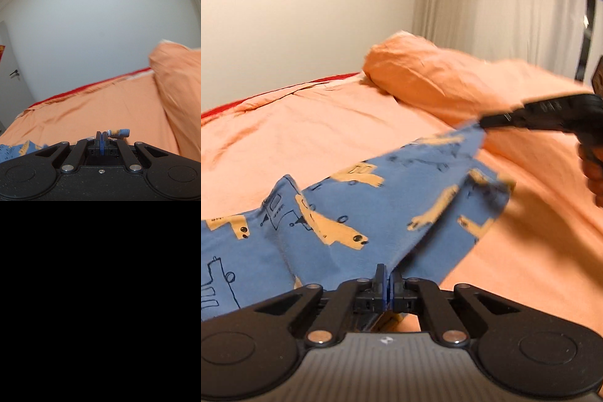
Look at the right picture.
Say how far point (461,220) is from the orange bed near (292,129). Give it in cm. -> 32.8 centimeters
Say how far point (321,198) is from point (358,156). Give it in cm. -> 11.4 centimeters
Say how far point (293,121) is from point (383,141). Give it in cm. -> 19.8 centimeters
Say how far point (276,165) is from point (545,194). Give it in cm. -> 41.5 centimeters
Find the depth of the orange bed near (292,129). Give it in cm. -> 37.0 centimeters
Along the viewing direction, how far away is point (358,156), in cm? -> 32.6 centimeters
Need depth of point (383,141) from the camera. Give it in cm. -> 36.9 centimeters
